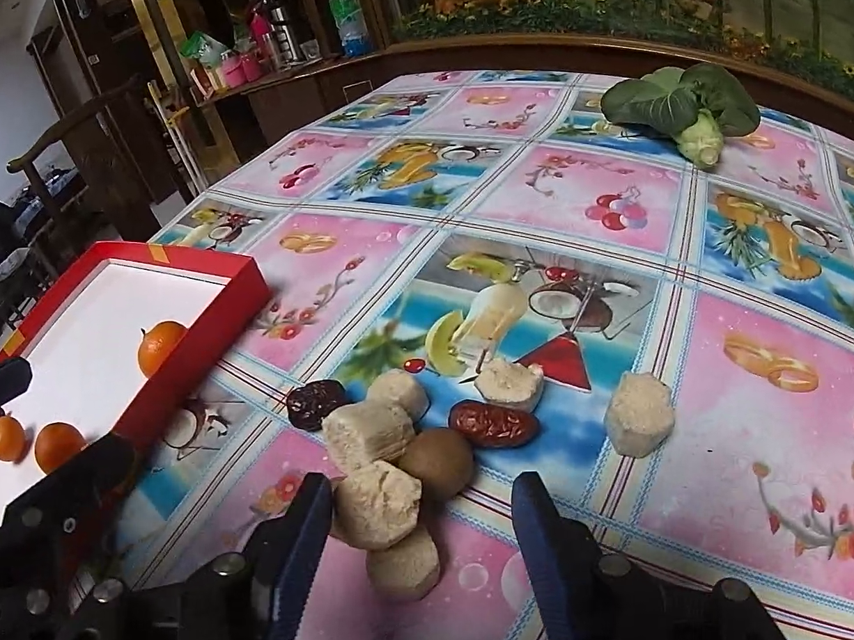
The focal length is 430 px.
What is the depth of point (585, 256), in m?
0.21
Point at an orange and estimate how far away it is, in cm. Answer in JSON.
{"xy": [159, 342], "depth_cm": 19.4}
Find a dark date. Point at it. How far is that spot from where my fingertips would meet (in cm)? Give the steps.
Where the fingertips would meet: at (423, 494), depth ≈ 12.9 cm
Dark date: at (484, 424), depth ≈ 14.9 cm
Ahead = object depth − fingertip depth = 14.9 − 12.9 = 2.0 cm
Right of the fingertips ≈ 2.2 cm
Down from the fingertips ≈ -2.0 cm
Total distance = √(ahead² + right² + down²) = √(2.0² + 2.2² + (-2.0)²) = 3.6 cm
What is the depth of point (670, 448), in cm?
13.8
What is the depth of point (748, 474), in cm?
12.2
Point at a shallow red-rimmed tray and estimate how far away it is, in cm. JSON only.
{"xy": [81, 336], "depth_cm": 27.0}
